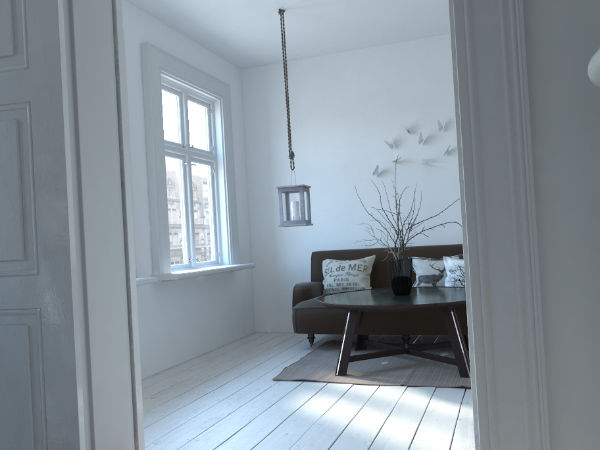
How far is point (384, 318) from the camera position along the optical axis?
4720 millimetres

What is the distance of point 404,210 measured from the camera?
18.6 feet

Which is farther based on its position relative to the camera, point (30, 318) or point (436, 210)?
point (436, 210)

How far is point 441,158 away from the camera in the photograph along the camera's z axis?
5549 mm

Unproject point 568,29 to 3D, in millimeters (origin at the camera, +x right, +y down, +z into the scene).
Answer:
(705, -513, 1554)

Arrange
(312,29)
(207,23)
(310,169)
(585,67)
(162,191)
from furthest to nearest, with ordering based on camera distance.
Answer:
(310,169)
(312,29)
(207,23)
(162,191)
(585,67)

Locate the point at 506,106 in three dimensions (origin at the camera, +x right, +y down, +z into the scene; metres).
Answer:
(0.54, -0.31, 1.55)

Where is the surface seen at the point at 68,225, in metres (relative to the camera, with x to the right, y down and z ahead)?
(-0.79, 0.00, 1.98)

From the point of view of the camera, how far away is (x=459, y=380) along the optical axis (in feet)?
12.2

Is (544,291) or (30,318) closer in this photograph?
(544,291)

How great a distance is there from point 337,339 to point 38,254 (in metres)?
3.81

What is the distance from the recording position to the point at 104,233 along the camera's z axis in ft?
7.06

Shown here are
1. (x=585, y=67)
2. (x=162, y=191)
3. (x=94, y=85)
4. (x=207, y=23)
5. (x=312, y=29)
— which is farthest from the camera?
(x=312, y=29)

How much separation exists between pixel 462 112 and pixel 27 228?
1488 mm

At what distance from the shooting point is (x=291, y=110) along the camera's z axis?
6.05 meters

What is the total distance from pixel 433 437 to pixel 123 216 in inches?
68.2

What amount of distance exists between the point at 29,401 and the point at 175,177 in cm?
318

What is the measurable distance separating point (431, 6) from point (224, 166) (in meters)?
2.32

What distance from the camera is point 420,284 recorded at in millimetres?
5117

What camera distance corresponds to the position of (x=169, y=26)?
490cm

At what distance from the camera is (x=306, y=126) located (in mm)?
5990

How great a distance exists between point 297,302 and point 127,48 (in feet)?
8.22

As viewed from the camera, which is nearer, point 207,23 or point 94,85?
point 94,85
